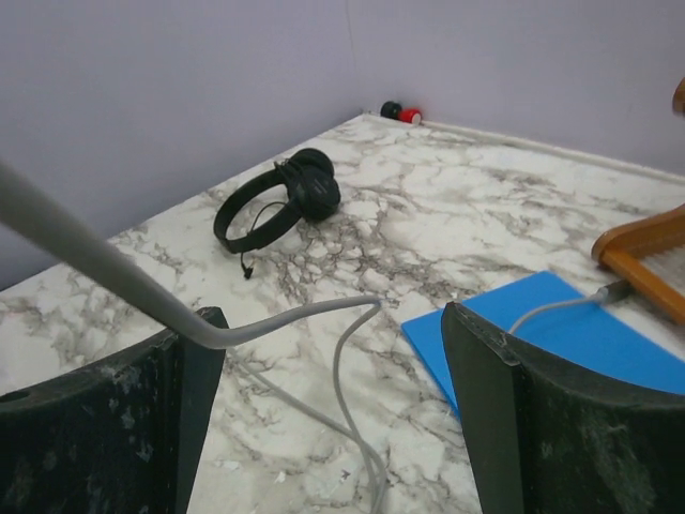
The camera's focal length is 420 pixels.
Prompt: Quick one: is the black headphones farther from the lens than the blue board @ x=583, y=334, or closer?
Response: farther

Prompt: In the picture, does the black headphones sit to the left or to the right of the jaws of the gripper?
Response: left

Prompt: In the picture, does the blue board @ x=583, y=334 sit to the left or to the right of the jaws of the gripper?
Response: right

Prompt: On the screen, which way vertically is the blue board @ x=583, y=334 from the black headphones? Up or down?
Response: down

